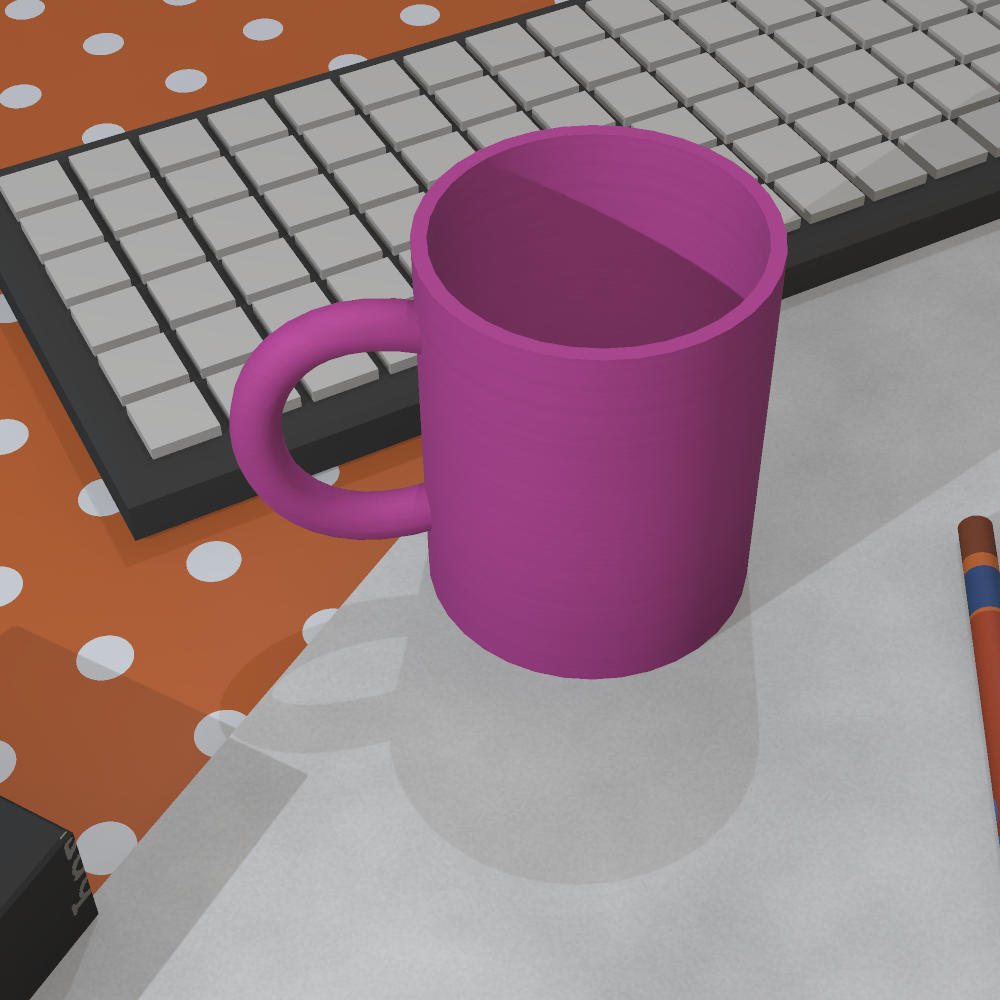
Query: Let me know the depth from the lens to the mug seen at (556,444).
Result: 0.326 m
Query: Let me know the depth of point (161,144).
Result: 0.476 m
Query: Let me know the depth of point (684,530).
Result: 0.346 m
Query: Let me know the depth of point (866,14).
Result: 0.515 m
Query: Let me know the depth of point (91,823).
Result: 0.352 m
